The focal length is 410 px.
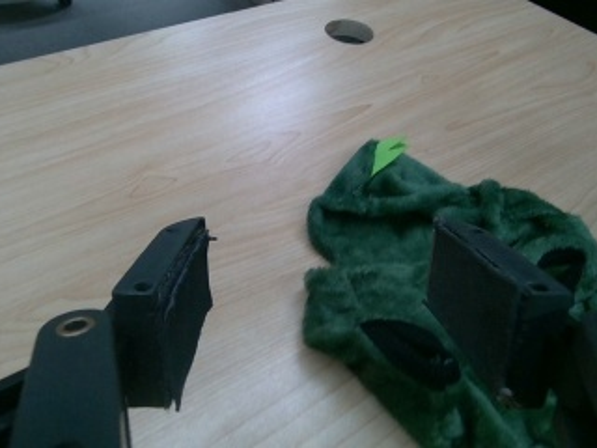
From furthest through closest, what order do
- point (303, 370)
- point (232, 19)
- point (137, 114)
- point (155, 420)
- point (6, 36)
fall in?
point (6, 36)
point (232, 19)
point (137, 114)
point (303, 370)
point (155, 420)

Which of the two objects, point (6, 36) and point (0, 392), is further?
point (6, 36)

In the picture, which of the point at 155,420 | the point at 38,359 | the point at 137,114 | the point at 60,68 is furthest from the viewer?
the point at 60,68

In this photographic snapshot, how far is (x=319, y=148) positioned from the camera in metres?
0.297

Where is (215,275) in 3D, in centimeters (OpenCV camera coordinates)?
(-4.7, 2.9, 22.5)

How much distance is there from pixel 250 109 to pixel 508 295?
0.899ft

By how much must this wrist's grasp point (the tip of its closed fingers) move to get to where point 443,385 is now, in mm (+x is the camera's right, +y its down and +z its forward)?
(52, 55, 44)

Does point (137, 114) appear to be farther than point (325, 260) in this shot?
Yes

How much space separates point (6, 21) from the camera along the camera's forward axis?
4.345 ft

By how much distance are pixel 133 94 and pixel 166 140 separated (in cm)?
6.3

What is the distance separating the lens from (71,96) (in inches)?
11.94

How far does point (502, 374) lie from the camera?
75 mm

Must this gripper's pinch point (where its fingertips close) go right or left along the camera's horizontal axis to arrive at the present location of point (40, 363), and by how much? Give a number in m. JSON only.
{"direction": "left", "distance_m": 0.041}

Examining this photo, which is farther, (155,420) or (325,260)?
(325,260)

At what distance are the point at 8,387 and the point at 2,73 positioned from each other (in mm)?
351

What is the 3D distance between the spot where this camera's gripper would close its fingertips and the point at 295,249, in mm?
128

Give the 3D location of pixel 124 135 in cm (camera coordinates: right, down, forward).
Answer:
(-12.5, -6.4, 28.3)

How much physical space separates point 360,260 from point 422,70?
0.231m

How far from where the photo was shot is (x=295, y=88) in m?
0.338

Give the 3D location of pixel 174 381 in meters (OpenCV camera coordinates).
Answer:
(-0.023, 0.029, 0.074)

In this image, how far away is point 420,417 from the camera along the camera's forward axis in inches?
6.94

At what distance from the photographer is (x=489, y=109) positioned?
1.143ft

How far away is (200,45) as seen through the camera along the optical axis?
1.194 ft

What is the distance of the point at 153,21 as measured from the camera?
1406 millimetres

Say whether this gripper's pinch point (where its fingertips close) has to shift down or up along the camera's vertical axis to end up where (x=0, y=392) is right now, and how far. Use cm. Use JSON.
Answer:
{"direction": "down", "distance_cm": 1.8}

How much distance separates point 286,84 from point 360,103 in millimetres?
64

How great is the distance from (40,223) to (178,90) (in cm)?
15.1
